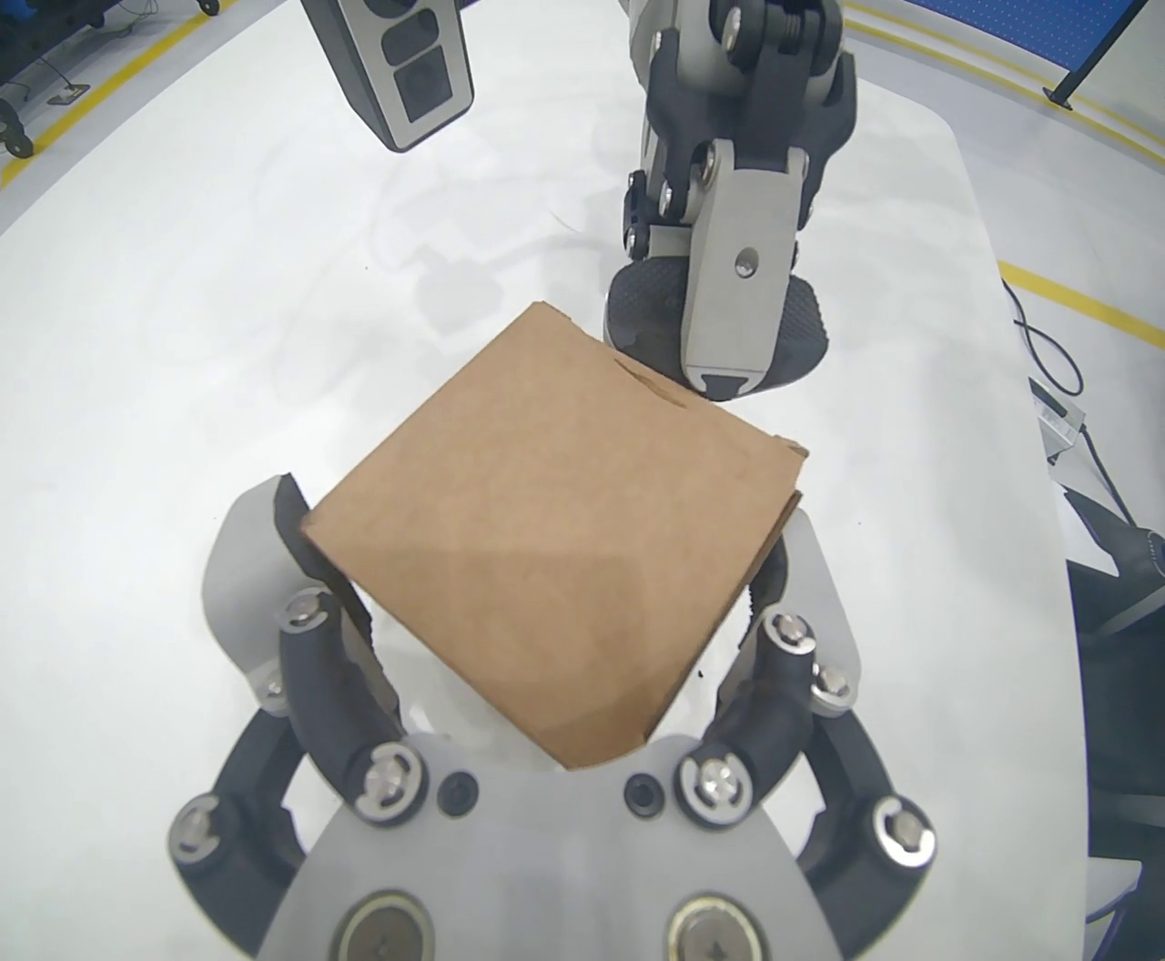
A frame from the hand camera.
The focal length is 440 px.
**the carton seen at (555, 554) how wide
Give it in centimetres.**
8 centimetres

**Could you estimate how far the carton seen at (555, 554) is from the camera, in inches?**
4 inches

